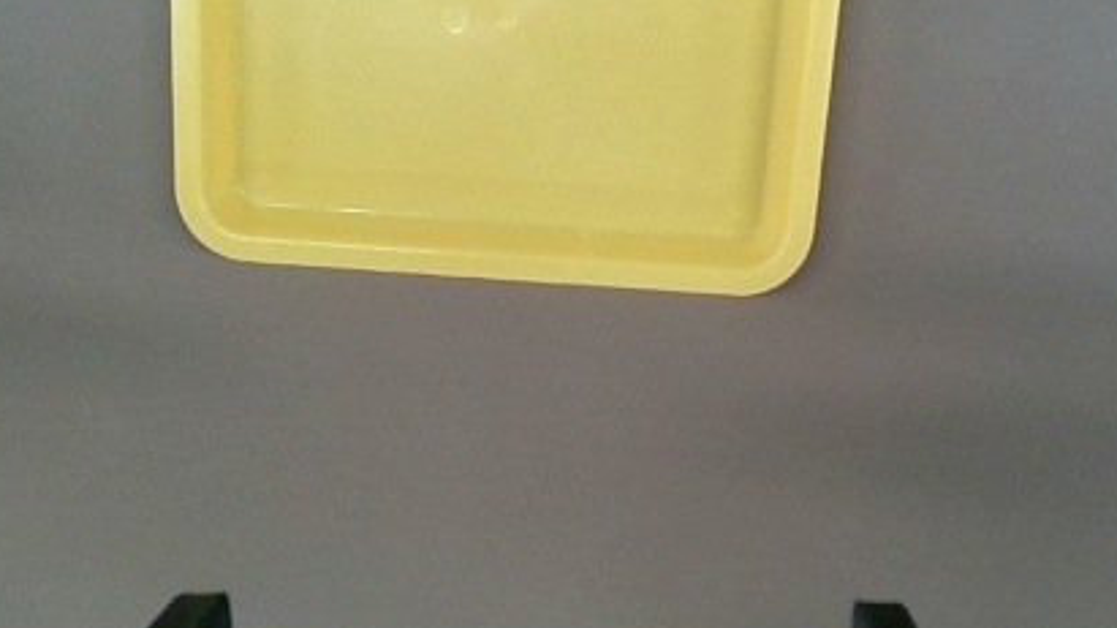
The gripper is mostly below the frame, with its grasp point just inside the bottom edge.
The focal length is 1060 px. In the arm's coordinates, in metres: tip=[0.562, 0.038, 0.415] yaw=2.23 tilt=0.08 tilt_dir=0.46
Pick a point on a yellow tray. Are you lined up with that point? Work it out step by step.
Yellow tray: pixel (509, 4)
Going straight down, the gripper lands at: (606, 198)
Gap right in the image ≈ -0.050 m
Gap up in the image ≈ 0.104 m
Image right, in the arm's axes = (cos(yaw), sin(yaw)) = (cos(2.23), sin(2.23)) = (-0.612, 0.790)
Image up, in the arm's axes = (-sin(yaw), cos(yaw)) = (-0.790, -0.612)
Move = gap right · image right + gap up · image up = -0.050 · (-0.612, 0.790) + 0.104 · (-0.790, -0.612) = (-0.052, -0.103) m
Target = tip + move = (0.562, 0.038) + (-0.052, -0.103) = (0.510, -0.065) m
Distance to move = √((-0.052)² + (-0.103)²) = 0.115 m
Lined up (within 0.02 m)? 0.115 ≥ 0.02, so no
